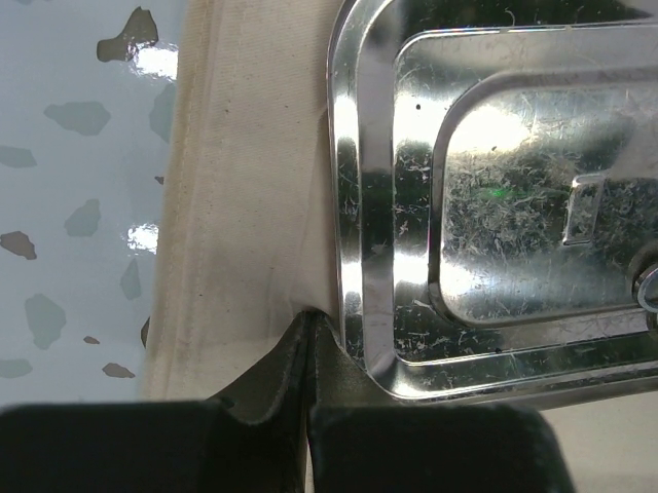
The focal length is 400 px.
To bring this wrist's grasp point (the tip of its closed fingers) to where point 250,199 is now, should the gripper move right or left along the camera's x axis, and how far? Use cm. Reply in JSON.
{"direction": "left", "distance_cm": 1.9}

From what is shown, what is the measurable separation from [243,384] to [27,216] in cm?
9.8

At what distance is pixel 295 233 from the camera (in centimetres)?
13.5

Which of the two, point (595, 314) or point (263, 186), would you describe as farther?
point (595, 314)

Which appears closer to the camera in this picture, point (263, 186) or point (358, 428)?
point (358, 428)

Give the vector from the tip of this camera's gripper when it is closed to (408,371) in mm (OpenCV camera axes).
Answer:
(36, 23, 6)

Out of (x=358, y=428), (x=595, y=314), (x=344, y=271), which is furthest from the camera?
(x=595, y=314)

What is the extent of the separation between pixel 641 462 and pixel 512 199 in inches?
6.65

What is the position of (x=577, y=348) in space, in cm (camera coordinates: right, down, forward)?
(9.8, 4.0, 16.1)

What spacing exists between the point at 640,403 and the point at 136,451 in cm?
22.5

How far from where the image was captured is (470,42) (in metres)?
0.118

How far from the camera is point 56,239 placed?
130 millimetres

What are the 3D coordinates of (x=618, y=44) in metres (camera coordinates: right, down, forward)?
(0.088, -0.064, 0.123)

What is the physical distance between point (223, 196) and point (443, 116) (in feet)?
0.243

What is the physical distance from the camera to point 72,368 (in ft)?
0.482

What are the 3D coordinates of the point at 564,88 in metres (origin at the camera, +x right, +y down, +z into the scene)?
(0.073, -0.051, 0.126)

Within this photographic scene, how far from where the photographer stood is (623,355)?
0.165 m

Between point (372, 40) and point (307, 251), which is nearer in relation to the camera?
point (372, 40)

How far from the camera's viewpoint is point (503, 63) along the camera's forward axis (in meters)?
0.121

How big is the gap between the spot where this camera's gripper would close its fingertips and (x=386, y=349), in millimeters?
30

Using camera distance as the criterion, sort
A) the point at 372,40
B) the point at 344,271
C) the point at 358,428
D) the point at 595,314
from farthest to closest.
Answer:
the point at 595,314 → the point at 344,271 → the point at 372,40 → the point at 358,428

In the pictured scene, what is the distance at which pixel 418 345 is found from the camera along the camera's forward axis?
0.152 m

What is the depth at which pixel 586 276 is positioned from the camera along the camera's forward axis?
0.151 meters

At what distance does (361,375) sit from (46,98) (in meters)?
0.118

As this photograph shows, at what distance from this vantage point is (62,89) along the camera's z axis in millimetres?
115

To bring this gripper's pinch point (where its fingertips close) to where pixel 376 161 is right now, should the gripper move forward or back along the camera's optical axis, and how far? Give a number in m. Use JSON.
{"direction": "back", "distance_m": 0.022}

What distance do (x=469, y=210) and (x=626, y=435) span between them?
0.152 m
